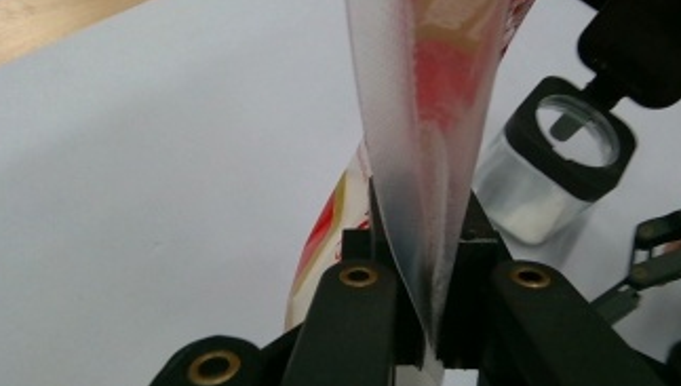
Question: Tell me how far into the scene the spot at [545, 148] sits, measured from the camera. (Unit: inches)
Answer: 10

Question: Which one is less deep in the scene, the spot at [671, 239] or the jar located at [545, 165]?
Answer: spot at [671, 239]

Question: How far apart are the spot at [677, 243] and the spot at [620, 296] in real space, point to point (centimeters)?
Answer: 4

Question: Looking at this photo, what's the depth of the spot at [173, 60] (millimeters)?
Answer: 338

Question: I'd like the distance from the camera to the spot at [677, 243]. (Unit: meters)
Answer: 0.22

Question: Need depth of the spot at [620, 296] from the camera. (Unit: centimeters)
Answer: 22

